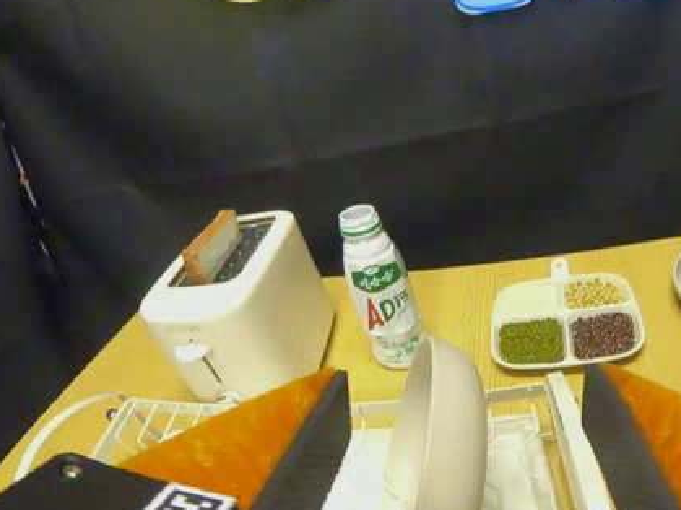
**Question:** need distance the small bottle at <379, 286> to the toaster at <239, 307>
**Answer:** 0.127m or so.

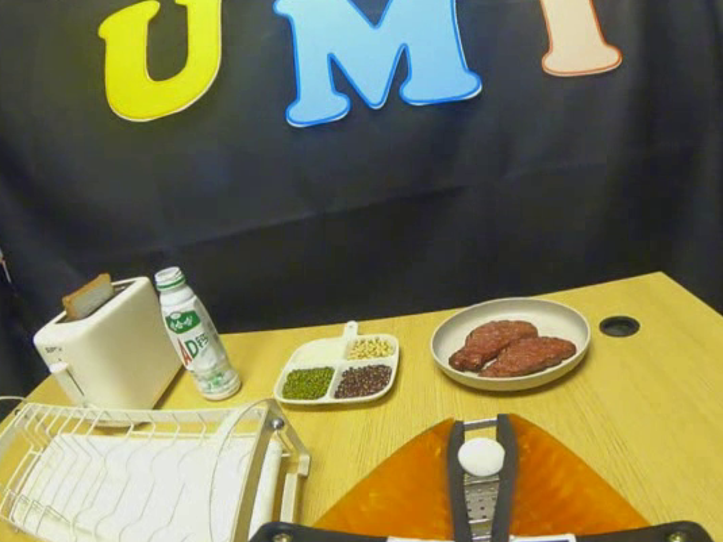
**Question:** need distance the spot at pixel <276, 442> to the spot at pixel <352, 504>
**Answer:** 0.361m or so.

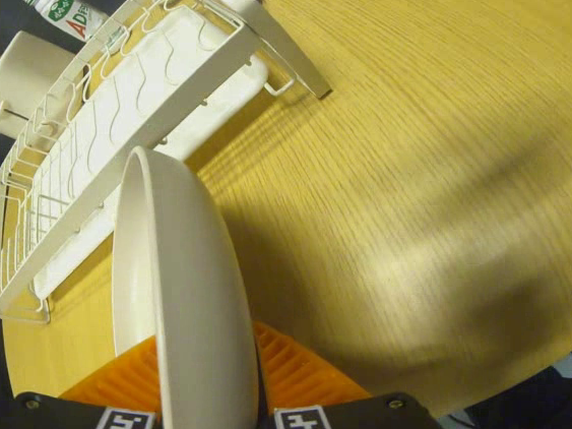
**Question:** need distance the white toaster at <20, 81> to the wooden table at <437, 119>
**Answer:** 0.479m or so.

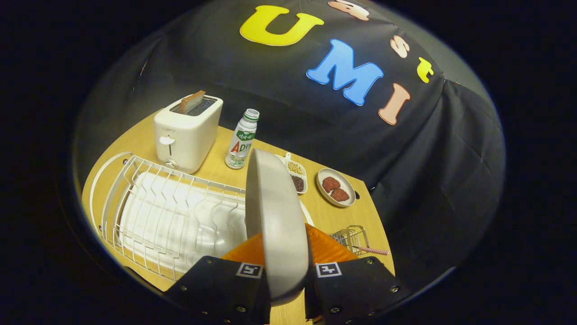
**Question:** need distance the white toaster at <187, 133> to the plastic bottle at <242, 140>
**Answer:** 0.142m or so.

